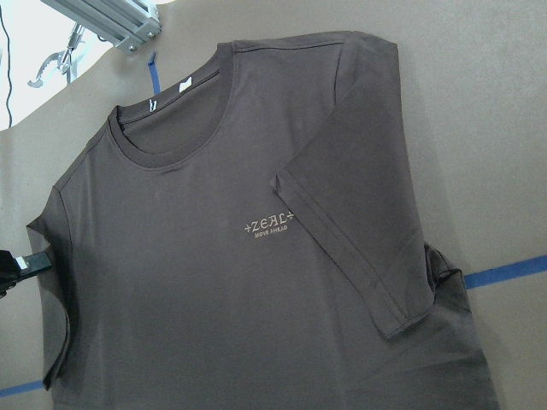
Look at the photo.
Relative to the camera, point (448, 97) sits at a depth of 314mm.
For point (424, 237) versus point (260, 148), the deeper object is point (260, 148).
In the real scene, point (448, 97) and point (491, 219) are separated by 101mm, point to point.
